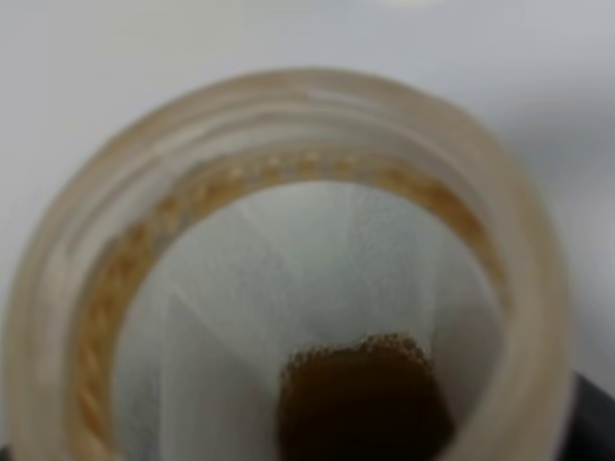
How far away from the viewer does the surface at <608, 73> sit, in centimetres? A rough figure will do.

23

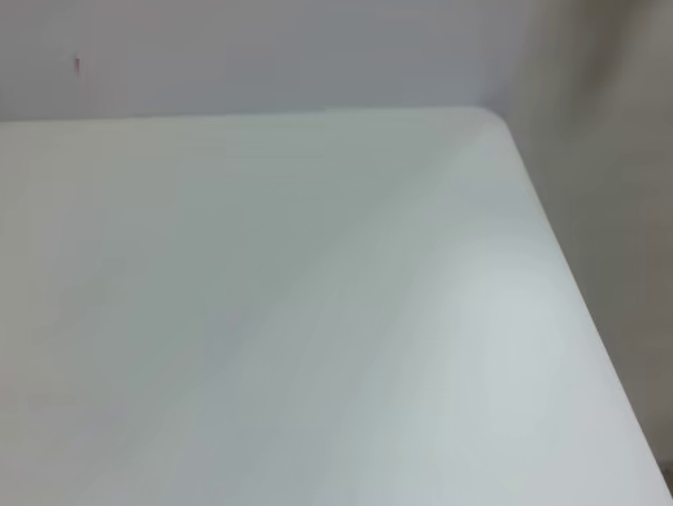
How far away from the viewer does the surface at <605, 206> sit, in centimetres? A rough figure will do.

86

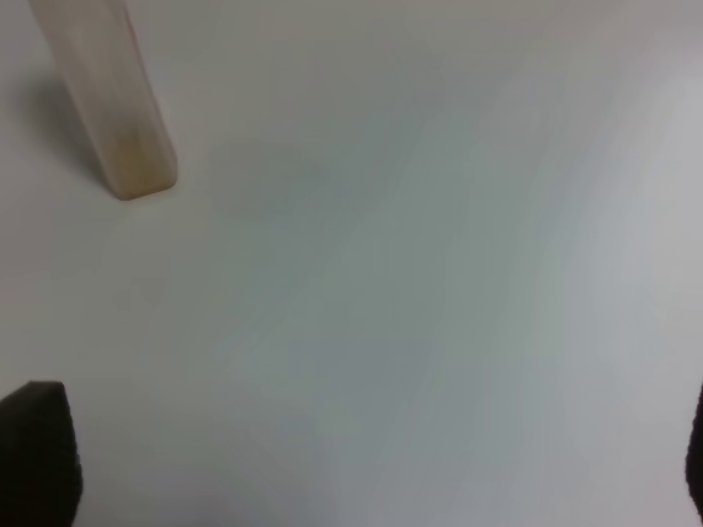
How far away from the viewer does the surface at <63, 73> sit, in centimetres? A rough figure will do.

39

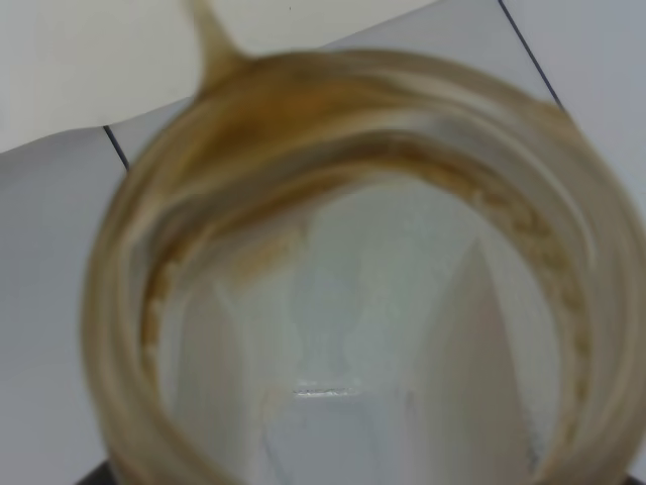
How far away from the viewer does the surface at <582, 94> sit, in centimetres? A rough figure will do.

56

